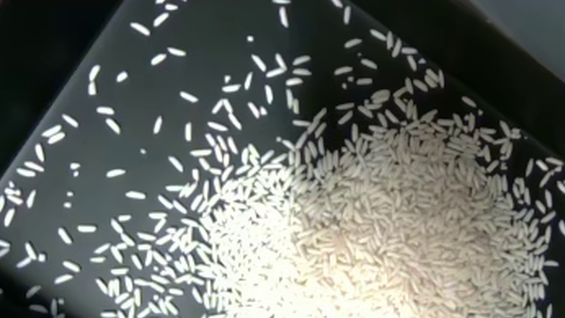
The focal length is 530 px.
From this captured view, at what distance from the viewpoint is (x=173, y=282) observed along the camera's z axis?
0.207 meters

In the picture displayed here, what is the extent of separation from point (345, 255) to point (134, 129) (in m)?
0.091

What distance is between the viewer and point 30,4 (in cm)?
17.9

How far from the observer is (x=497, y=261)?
195mm

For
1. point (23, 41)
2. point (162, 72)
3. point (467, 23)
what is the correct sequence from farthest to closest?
point (162, 72)
point (23, 41)
point (467, 23)

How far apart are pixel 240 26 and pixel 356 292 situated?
10.9cm

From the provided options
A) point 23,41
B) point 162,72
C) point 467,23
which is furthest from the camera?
point 162,72

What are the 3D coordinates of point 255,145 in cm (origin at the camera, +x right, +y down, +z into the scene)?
(-0.9, -0.5, 20.3)

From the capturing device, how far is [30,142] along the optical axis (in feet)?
0.695

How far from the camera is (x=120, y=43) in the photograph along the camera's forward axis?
0.683 ft

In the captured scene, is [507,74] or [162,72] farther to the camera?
[162,72]

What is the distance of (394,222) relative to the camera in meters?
0.198

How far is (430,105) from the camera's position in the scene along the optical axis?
0.647 feet

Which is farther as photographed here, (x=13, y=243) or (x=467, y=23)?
(x=13, y=243)

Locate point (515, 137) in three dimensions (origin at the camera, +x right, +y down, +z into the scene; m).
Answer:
(0.090, -0.009, 0.194)

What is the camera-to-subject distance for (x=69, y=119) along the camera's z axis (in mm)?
210

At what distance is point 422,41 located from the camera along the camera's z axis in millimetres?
194

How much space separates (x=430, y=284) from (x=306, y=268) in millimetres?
48

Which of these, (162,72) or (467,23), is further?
(162,72)

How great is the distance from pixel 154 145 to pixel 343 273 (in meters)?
0.085

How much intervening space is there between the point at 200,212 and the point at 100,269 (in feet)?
0.142

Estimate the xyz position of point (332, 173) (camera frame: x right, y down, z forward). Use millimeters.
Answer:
(19, 6, 201)
